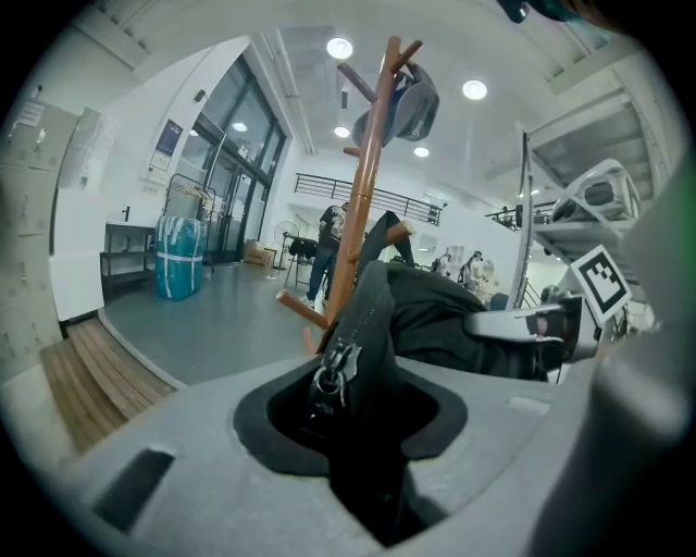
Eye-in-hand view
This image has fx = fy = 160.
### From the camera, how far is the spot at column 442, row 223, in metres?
Maybe 4.758m.

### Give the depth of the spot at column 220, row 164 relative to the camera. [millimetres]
The depth is 2441mm.

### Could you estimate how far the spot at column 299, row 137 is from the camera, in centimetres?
462.6cm or so.

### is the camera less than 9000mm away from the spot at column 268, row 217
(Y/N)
Y.

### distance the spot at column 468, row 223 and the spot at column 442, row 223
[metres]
They're about 0.822m apart.

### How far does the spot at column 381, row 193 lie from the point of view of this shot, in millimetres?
Maybe 5366mm.

